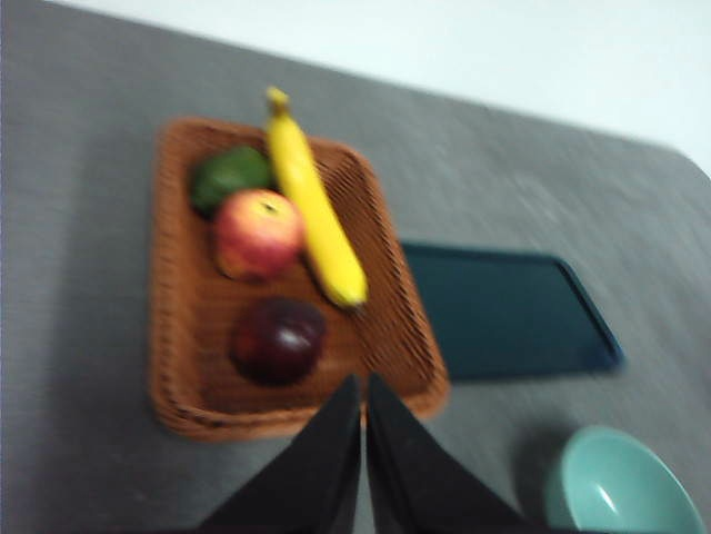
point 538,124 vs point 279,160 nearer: Point 279,160.
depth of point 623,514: 409 millimeters.
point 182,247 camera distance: 373 millimeters.
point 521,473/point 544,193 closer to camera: Point 521,473.
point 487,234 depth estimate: 611 millimeters.
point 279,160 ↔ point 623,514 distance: 409 millimeters.
